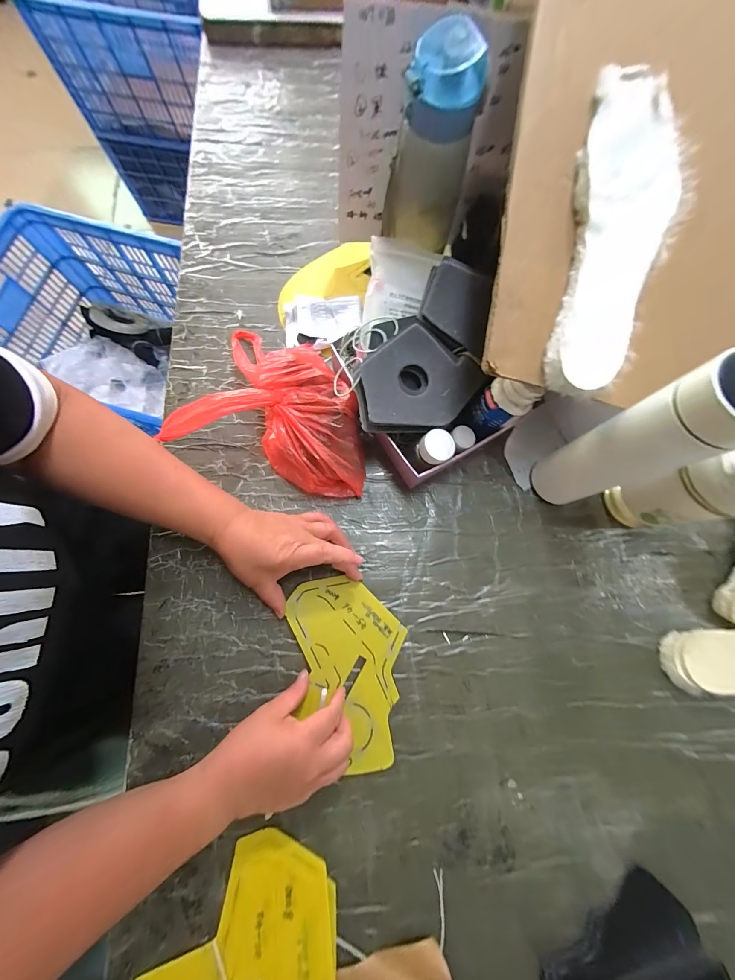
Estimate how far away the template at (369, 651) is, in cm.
36.6
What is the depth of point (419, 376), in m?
0.350
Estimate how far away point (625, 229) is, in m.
0.275
